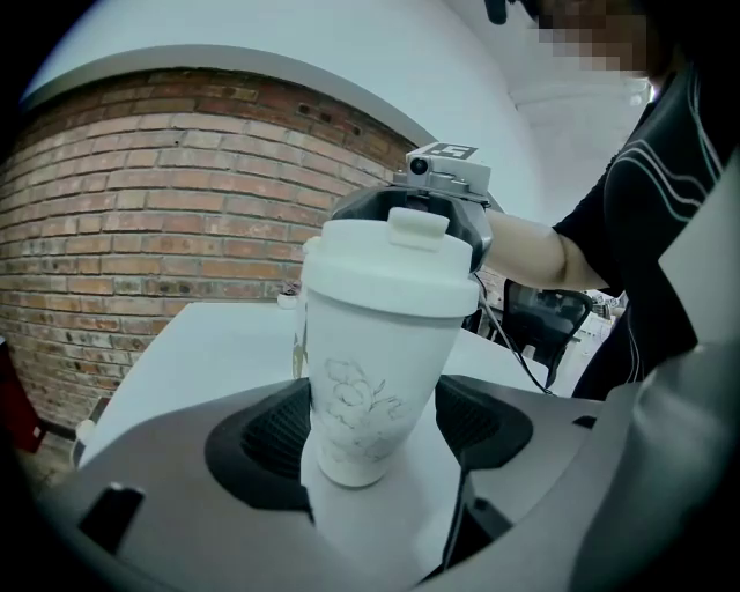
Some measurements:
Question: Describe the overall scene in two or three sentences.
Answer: A cup with a lid and a faint floral line drawing stands between the gripper's jaws, above a table. Behind it, a person whose face is blurred out reaches an arm toward another device with a small camera on top. There's a wall on the left and an office-style chair in the background.

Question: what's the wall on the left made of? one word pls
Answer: Brick

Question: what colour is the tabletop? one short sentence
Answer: The tabletop is white.

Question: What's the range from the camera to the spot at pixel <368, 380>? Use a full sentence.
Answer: The camera sees the spot at pixel <368, 380> at a depth of 0.060 m.

